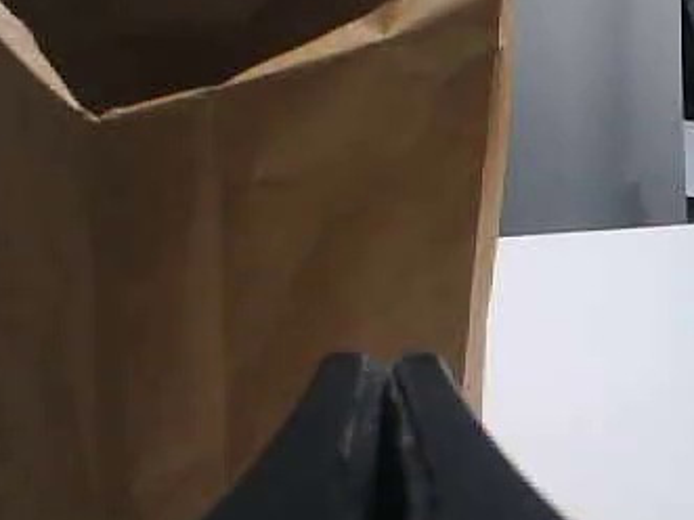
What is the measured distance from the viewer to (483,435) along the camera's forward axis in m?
0.096

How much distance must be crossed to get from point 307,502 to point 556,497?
40.0 centimetres

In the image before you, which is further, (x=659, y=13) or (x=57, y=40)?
(x=659, y=13)

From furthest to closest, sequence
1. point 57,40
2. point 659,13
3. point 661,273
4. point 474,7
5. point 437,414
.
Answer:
point 659,13 > point 661,273 > point 57,40 > point 474,7 > point 437,414

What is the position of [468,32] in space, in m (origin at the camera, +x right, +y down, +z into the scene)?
(0.032, -0.060, 0.269)

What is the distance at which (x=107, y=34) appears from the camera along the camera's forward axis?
1.532 ft

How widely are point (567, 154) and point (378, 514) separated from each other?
83.3 cm

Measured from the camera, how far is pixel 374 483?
98 millimetres

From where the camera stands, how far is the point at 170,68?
47.6cm

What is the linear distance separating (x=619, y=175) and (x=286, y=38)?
52.5cm

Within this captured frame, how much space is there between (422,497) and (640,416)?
45.3cm

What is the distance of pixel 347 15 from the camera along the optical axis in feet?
1.420

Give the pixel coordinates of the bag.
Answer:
(202, 256)

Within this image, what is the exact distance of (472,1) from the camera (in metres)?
0.267

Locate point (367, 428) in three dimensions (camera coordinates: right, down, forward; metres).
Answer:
(0.002, 0.016, 0.098)

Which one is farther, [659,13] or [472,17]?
[659,13]

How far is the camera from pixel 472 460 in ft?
0.298

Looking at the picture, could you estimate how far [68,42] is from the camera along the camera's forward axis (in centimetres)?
46.7
